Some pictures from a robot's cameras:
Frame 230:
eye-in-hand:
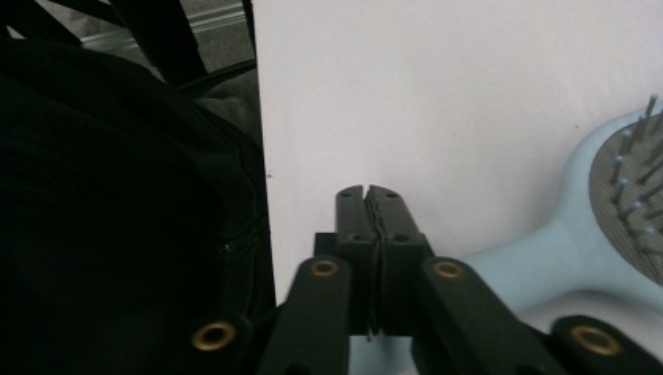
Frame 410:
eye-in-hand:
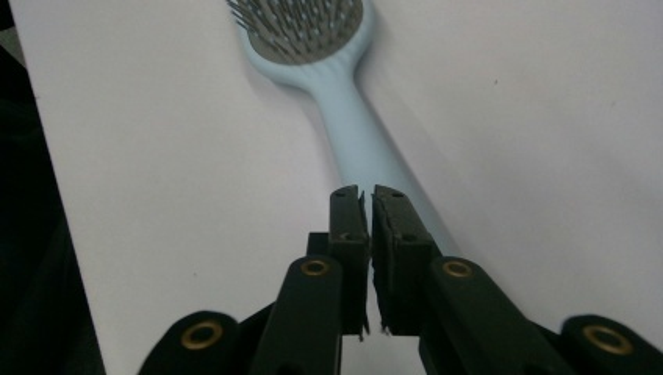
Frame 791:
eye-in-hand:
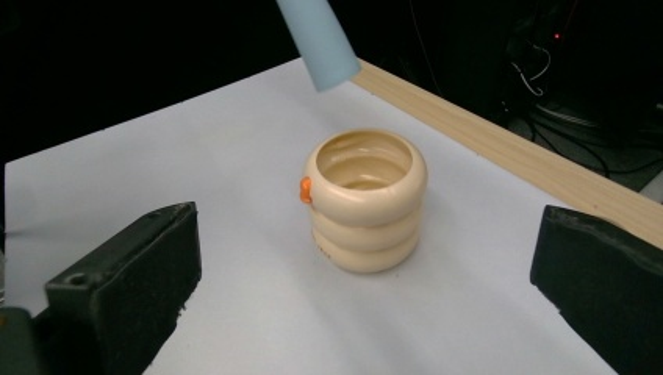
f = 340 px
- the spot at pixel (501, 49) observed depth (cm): 123.8
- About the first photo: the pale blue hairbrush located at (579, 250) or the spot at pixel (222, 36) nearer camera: pale blue hairbrush located at (579, 250)
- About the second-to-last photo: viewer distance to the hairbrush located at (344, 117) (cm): 15.8
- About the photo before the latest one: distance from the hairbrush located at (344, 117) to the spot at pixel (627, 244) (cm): 12.6
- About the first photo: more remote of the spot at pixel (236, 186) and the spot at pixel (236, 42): spot at pixel (236, 42)
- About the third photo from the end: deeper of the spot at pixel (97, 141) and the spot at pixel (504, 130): spot at pixel (97, 141)
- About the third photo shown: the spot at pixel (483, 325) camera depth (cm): 26.8
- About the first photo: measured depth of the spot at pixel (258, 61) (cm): 17.5
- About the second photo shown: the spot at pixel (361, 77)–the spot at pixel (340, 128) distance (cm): 4.2
